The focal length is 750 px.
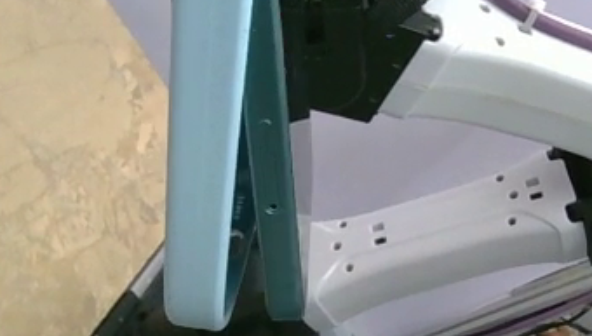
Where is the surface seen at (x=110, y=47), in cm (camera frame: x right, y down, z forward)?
(-16.5, -10.7, 73.6)

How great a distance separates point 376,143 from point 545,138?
1.386ft

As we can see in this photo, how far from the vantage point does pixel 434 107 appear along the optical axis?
347 millimetres

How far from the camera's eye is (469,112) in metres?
0.35

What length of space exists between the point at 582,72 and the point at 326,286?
21.8 centimetres

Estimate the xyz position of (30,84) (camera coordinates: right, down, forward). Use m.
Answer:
(-0.198, -0.061, 0.620)

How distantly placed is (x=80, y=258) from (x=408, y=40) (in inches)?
13.92

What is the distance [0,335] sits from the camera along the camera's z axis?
49.0 cm

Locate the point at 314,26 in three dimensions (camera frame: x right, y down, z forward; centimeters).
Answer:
(0.8, -5.4, 30.1)

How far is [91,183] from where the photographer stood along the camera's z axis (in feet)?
2.06

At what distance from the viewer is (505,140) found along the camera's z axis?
759 mm

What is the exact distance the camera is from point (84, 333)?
549 millimetres

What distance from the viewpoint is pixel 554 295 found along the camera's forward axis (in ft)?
2.54

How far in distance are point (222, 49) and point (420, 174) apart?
0.69m

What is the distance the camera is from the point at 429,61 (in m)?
0.33

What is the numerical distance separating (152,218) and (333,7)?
416 mm

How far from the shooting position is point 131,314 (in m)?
0.59

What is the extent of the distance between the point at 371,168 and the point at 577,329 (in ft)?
1.01
